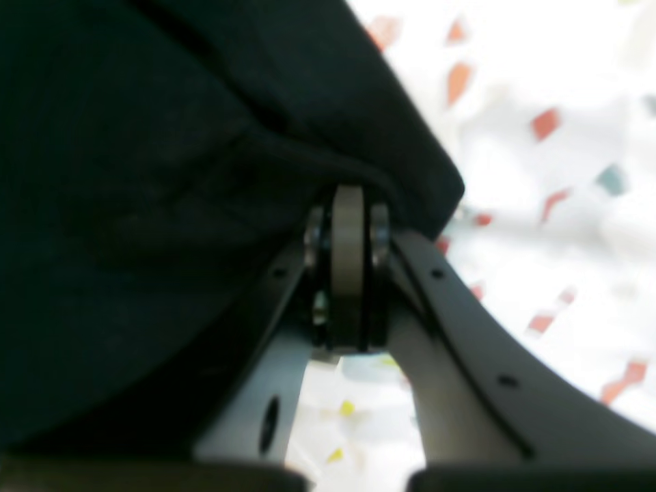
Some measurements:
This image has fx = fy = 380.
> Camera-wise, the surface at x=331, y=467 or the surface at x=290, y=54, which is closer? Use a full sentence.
Looking at the surface at x=331, y=467 and the surface at x=290, y=54, the camera sits closer to the surface at x=290, y=54.
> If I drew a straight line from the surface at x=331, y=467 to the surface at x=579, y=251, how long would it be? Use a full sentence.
The surface at x=331, y=467 and the surface at x=579, y=251 sit about 0.130 m from each other.
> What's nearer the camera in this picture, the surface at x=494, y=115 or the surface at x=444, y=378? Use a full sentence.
Between the surface at x=494, y=115 and the surface at x=444, y=378, the one that comes first in depth is the surface at x=444, y=378.
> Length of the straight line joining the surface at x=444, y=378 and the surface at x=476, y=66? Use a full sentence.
A string stretched from the surface at x=444, y=378 to the surface at x=476, y=66 would measure 0.078 m.
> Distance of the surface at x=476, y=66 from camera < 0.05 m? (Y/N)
N
